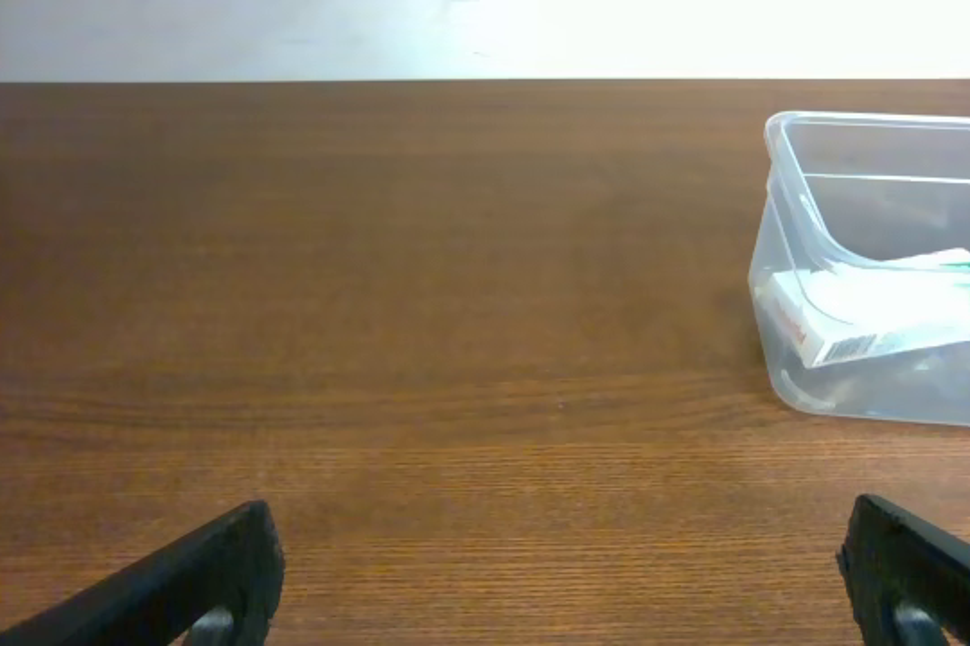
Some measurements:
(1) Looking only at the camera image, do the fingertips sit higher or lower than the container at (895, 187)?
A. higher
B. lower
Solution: B
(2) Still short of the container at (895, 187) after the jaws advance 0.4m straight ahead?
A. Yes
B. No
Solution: B
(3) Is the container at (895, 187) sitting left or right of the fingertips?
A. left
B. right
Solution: B
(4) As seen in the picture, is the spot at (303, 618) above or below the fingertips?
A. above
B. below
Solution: B
